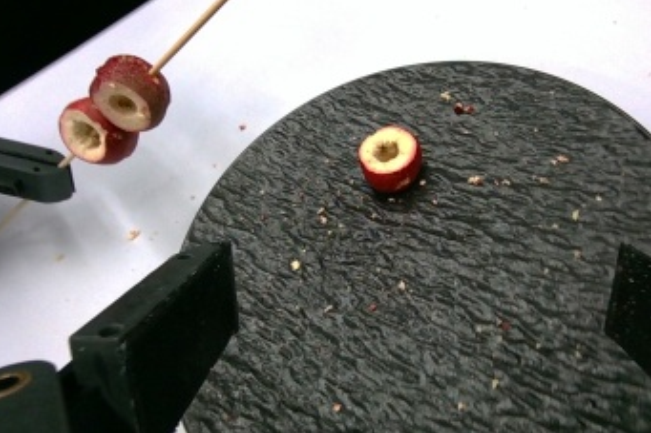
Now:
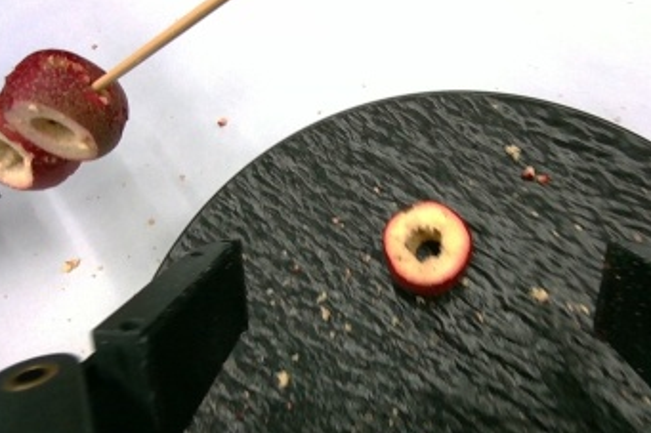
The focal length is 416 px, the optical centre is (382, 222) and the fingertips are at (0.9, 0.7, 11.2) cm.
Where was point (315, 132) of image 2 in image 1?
[307, 107]
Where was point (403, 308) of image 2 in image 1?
[379, 207]
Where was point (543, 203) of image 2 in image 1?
[471, 124]
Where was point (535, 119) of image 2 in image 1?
[457, 73]
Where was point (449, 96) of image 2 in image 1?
[398, 70]
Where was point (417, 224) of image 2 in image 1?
[379, 141]
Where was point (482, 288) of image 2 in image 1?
[434, 185]
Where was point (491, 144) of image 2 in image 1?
[430, 95]
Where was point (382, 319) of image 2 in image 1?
[364, 216]
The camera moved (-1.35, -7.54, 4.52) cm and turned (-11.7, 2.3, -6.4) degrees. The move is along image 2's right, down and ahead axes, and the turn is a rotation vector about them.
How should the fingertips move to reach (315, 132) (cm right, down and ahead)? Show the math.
In image 1: (307, 107)
Lens distortion: small
Corrected for the turn = (307, 107) rotated by (11.7, -2.3, 6.4) degrees = (302, -2)
Shift in y = -2 − 132 = -134 px
Pixels from centre = -2 − 222 = -224 px
Depth = (focal length × move down − pixels from centre × move ahead) / shift = (416 × (-7.54) − (-224) × 4.52) / (-134) = (-3136.64 − (-1012.48)) / (-134) = -2124.16 / (-134) = 15.9 cm
Right of the camera = (x − centre x) × depth / focal length = (315 − 382) × 15.9 / 416 = -2.6 cm
Down from the camera = (y − centre y) × depth / focal length = (132 − 222) × 15.9 / 416 = -3.4 cm
Offset = (right, down, depth) − fingertips = (-2.6, -3.4, 15.9) − (0.9, 0.7, 11.2) = (-3.5, -4.1, 4.7) cm
Between the fingers? no
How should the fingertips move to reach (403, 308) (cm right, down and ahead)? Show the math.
In image 1: (379, 207)
Lens distortion: small
Corrected for the turn = (379, 207) rotated by (11.7, -2.3, 6.4) degrees = (369, 119)
Shift in y = 119 − 308 = -189 px
Pixels from centre = 119 − 222 = -103 px
Depth = (focal length × move down − pixels from centre × move ahead) / shift = (416 × (-7.54) − (-103) × 4.52) / (-189) = (-3136.64 − (-465.56)) / (-189) = -2671.08 / (-189) = 14.1 cm
Right of the camera = (x − centre x) × depth / focal length = (403 − 382) × 14.1 / 416 = 0.7 cm
Down from the camera = (y − centre y) × depth / focal length = (308 − 222) × 14.1 / 416 = 2.9 cm
Offset = (right, down, depth) − fingertips = (0.7, 2.9, 14.1) − (0.9, 0.7, 11.2) = (-0.2, 2.2, 2.9) cm
Between the fingers? no
